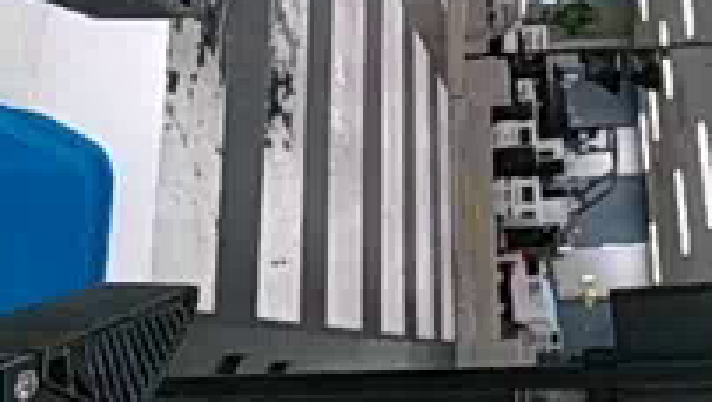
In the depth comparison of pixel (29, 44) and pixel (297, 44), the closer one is pixel (29, 44).
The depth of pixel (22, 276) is forty-six centimetres.
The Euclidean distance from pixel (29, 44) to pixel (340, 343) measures three hundred twelve centimetres.
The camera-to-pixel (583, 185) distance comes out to six hundred eighty-eight centimetres.
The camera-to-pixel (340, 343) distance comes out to three hundred fifty-five centimetres.
